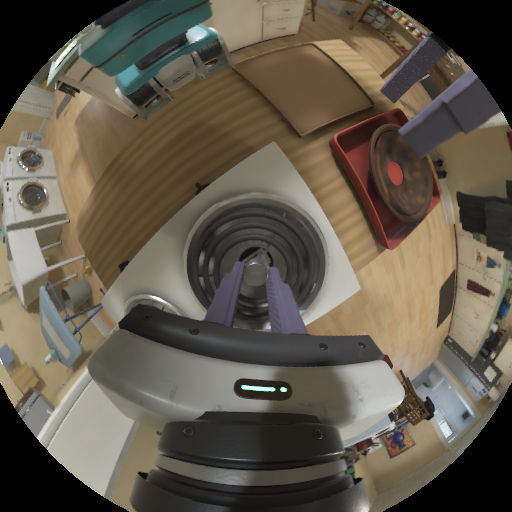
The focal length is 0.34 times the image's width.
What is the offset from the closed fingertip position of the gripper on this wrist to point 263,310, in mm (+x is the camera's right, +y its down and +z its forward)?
(10, 49, 7)

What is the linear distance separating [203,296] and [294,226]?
0.463 feet

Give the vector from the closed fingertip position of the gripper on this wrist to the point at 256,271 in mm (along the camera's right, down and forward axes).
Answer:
(1, -3, -7)

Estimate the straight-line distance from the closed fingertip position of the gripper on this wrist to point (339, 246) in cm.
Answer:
11.5

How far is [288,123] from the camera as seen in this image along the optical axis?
0.22 m

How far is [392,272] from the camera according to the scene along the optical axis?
47.72 inches

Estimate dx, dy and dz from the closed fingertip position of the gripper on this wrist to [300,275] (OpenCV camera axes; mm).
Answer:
(54, 2, -7)

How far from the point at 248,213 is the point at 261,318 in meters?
0.14

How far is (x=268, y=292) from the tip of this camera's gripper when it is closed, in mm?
41

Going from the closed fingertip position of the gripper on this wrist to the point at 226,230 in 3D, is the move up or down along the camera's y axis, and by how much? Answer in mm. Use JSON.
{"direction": "up", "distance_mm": 50}

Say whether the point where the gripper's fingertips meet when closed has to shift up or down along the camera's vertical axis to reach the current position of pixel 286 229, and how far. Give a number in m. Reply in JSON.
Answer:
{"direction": "up", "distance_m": 0.055}

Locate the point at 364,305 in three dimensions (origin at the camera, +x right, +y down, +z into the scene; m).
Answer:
(0.981, 0.448, 1.297)

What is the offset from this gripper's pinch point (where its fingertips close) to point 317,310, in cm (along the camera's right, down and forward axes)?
(9.1, 5.9, 2.6)

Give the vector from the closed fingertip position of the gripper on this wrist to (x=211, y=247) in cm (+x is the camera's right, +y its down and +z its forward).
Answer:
(-5.0, -3.1, -1.5)

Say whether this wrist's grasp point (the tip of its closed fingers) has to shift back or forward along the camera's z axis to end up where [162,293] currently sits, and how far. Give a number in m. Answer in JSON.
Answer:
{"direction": "forward", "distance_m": 0.021}

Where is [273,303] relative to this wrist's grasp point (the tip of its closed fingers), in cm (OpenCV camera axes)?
(1.5, 1.8, -7.0)

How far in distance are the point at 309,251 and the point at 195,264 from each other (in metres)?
0.14

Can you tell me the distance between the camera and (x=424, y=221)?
1.07m

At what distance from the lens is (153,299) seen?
0.22 metres

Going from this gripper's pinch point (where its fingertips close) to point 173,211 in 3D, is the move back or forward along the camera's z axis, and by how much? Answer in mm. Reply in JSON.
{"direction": "forward", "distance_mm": 59}
